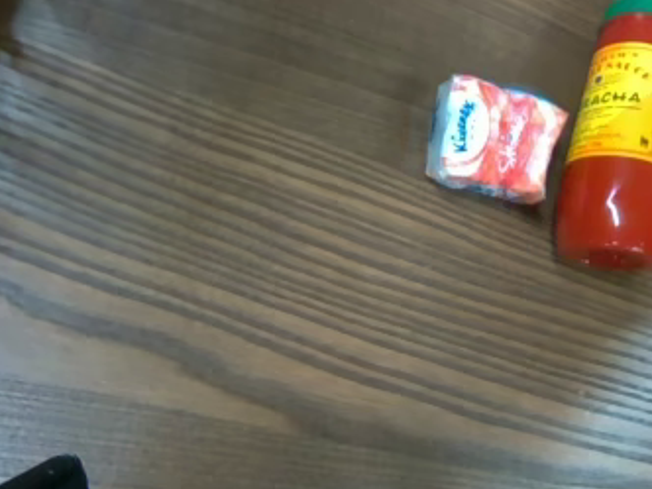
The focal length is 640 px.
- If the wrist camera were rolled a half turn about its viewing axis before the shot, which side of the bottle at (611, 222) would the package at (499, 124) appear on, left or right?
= right
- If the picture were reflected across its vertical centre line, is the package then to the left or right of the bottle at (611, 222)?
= right
